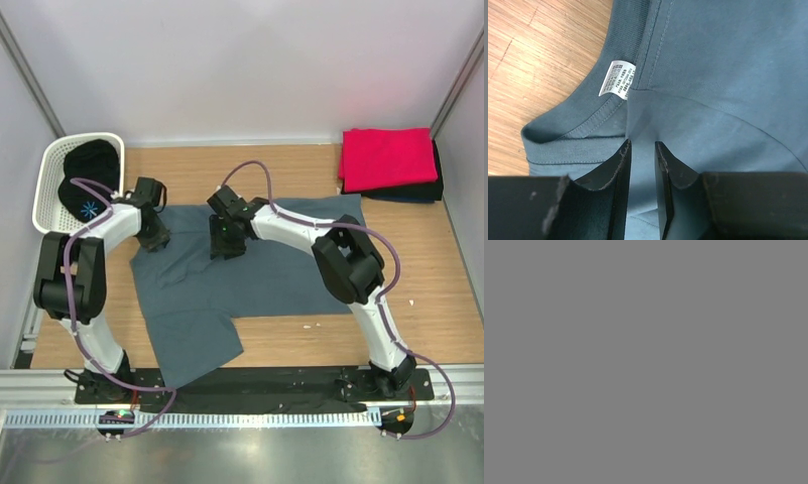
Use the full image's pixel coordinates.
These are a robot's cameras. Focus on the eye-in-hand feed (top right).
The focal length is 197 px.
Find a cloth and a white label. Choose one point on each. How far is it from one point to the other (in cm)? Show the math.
Cloth: at (728, 75), depth ≈ 13.8 cm
White label: at (618, 77), depth ≈ 12.9 cm
Gap across the image ≈ 7.6 cm
Depth gap = 13.8 − 12.9 = 0.9 cm
Straight-line distance = √(gap across the image² + depth gap²) = √(7.6² + 0.9²) = 7.7 cm
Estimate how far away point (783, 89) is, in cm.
15.0
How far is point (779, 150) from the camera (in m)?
0.175
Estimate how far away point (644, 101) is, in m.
0.138
